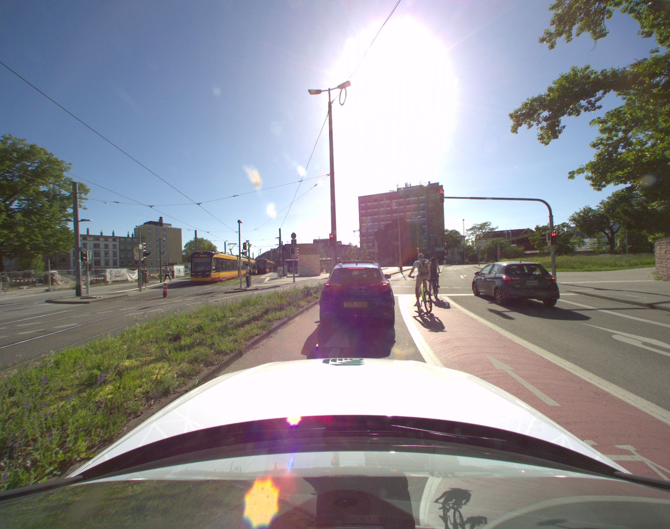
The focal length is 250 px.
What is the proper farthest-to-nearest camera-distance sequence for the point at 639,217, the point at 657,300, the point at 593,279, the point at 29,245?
the point at 29,245, the point at 593,279, the point at 639,217, the point at 657,300

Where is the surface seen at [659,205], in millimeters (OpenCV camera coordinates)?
(13806, -2432, 10815)

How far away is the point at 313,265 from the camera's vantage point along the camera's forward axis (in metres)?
33.3

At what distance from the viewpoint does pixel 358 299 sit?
18.5 ft

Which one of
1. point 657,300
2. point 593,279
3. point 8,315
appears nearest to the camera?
point 657,300

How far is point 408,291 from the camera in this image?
13.1m

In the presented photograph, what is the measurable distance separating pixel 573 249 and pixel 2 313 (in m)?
106

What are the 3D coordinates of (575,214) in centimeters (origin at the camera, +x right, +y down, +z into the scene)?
(4226, -857, 4499)

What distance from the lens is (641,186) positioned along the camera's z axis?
11.7 m

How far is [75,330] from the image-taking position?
676 centimetres

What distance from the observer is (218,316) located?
6365 mm

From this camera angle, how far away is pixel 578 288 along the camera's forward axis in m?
12.5

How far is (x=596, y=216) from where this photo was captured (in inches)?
1639

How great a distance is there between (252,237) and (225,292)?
6218 mm

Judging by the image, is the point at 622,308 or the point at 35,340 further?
the point at 622,308

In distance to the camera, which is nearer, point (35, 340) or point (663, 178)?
point (35, 340)

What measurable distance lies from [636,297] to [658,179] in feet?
20.4

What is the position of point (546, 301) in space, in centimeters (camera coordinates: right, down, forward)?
(698, 128, 848)

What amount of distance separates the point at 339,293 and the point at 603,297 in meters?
11.1

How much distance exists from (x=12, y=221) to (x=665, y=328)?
2144 inches

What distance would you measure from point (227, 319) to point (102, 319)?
563cm

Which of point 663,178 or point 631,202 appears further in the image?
point 631,202

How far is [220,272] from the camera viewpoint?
27304mm
